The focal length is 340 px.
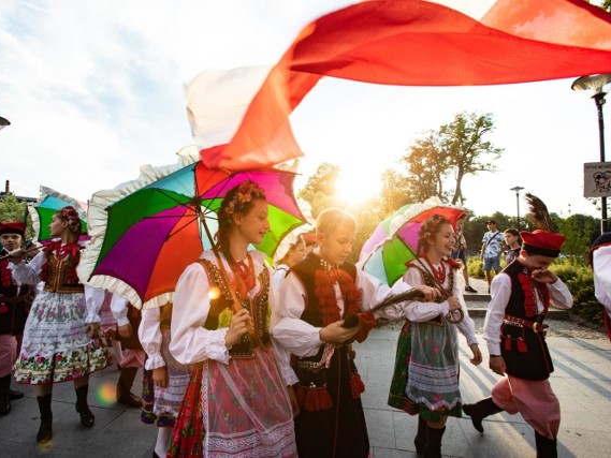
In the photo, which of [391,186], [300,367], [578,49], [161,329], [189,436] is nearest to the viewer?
[578,49]

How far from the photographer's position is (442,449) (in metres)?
3.36

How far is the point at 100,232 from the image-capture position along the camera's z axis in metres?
2.01

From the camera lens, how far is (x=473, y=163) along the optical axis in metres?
32.9

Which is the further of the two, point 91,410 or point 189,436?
point 91,410

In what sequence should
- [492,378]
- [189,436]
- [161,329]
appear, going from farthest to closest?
1. [492,378]
2. [161,329]
3. [189,436]

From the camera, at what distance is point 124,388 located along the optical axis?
442 cm

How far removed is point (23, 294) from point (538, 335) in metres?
6.29

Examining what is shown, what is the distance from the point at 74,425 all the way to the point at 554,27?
5.42m

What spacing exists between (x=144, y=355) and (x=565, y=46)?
15.6 feet

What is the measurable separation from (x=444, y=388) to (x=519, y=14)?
2822 mm

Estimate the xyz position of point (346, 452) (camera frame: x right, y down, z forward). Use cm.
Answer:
(26, 143, 216)

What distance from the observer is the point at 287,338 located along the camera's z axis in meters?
2.08

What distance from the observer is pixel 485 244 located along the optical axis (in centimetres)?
1129

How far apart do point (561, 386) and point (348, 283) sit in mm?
4437

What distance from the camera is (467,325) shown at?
3.17 m

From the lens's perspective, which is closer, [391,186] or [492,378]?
[492,378]

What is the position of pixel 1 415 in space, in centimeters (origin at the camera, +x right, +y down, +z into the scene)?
(-368, 226, 403)

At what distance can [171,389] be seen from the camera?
110 inches

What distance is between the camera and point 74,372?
3.55 meters

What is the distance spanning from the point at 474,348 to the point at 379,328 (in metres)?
5.27

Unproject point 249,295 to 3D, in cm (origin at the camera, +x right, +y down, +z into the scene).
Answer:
(-35, 42, 211)
